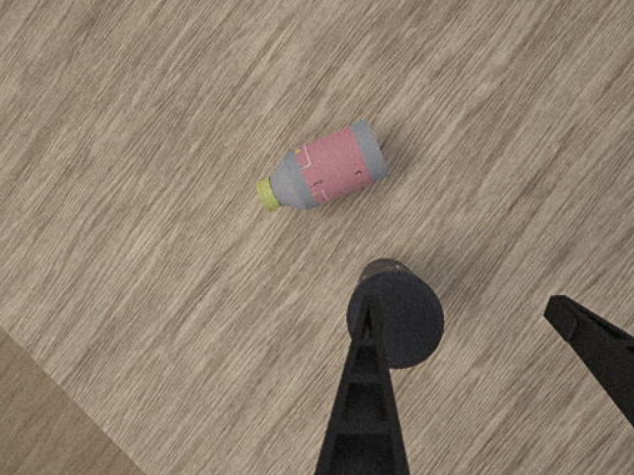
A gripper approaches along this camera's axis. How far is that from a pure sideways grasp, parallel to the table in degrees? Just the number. 79
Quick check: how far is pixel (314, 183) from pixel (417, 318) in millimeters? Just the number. 141
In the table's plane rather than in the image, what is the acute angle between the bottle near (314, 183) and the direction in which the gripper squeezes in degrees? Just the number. 22
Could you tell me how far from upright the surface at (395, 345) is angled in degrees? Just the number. 90
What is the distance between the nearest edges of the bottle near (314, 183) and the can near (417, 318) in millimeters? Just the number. 67
